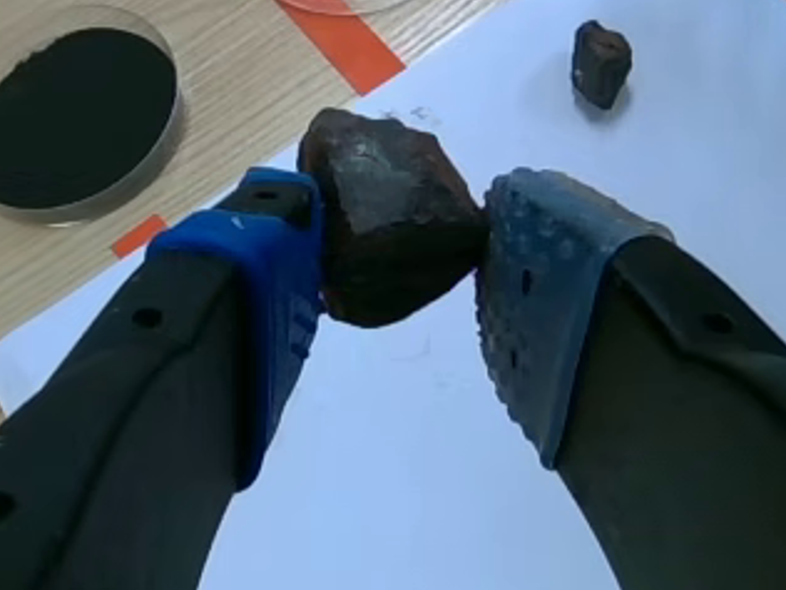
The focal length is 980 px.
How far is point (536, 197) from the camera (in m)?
0.128
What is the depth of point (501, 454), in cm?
28.5
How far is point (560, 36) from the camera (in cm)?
34.6
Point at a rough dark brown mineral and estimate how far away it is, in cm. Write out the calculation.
Position in the image: (406, 225)
Edge pixels: (378, 120), (414, 309)
Size in pixels = √((414 - 378)² + (309 - 120)²) = 192 px
Physical size ≈ 2.9 cm
Distance from the camera = focal length · physical size / size in pixels = 980 · 2.9 / 192 = 14.8 cm
